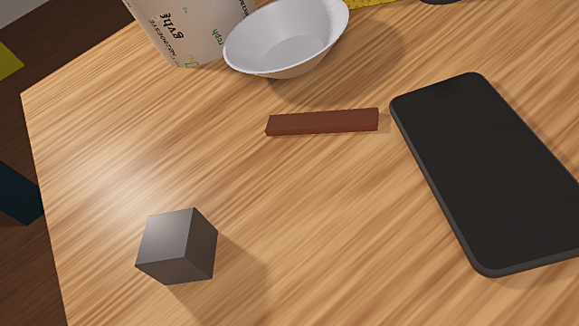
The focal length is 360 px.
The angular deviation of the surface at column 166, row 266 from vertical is 0 deg.
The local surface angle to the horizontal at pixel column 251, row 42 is 46 deg.
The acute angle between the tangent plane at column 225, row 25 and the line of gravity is 1 deg.
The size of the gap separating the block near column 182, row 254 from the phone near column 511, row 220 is 5.6 inches.
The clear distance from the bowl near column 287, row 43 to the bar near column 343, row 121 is 1.4 inches.
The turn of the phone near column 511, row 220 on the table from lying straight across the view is 81 deg.
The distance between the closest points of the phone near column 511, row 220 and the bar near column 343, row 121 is 0.3 inches.
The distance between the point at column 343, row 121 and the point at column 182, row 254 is 5.8 inches.
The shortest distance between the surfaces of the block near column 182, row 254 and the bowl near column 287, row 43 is 5.1 inches.
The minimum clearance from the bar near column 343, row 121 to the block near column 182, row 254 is 3.5 inches.
